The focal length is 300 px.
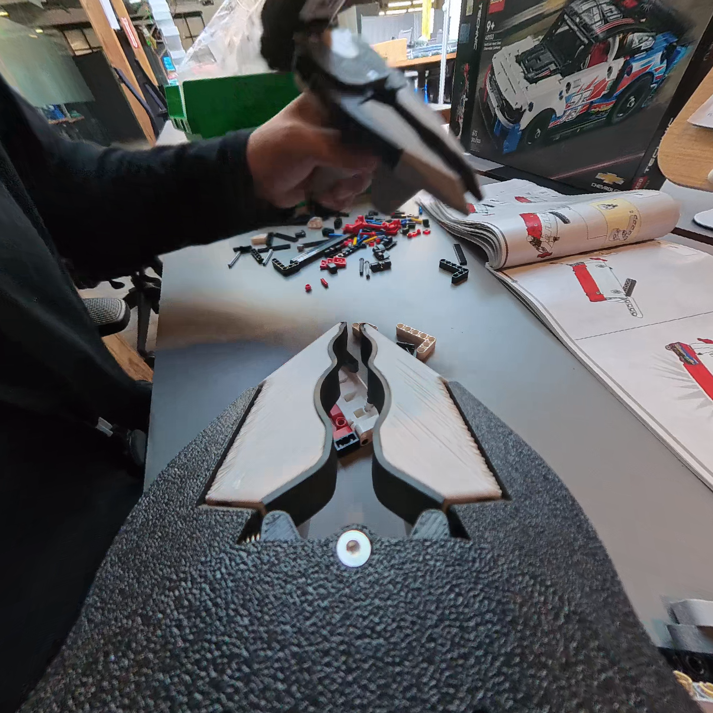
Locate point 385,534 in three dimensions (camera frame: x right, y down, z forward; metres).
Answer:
(0.016, 0.096, 0.161)

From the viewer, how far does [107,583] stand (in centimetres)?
5.0

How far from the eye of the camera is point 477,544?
0.172ft

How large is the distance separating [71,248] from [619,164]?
0.674 m

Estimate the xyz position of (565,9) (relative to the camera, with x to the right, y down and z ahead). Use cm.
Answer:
(29.6, -49.1, 42.3)

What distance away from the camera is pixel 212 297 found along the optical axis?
1.164 feet

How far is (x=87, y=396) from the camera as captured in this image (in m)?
0.201

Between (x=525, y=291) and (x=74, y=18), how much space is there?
25.300 feet

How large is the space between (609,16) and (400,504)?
643 mm

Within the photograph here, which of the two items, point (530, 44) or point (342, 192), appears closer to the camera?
point (342, 192)

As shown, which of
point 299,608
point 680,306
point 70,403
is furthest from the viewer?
point 680,306

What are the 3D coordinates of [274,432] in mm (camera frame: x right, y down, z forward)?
(-21, 20, 79)

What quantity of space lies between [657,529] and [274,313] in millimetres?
320

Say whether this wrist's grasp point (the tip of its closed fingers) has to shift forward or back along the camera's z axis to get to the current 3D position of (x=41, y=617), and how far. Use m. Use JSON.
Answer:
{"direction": "back", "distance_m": 0.018}

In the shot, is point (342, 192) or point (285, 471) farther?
point (342, 192)

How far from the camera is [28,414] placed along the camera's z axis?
165mm

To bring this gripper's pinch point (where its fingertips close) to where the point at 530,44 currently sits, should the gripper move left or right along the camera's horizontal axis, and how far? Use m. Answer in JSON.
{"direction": "right", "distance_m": 0.281}

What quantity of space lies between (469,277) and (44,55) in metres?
6.922

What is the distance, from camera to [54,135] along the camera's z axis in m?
0.264

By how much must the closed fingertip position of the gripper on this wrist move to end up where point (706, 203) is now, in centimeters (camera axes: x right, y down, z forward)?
(46.8, -19.0, 24.6)

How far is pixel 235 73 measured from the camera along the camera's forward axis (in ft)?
2.002

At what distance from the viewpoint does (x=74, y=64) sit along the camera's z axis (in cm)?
434.7

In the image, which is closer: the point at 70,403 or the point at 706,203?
the point at 70,403

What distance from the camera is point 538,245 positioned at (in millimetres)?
305

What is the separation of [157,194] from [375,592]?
33.7 cm

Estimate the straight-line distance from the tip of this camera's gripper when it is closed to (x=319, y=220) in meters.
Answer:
0.374

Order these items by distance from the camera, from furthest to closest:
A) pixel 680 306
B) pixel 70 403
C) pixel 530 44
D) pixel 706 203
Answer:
pixel 530 44
pixel 706 203
pixel 680 306
pixel 70 403
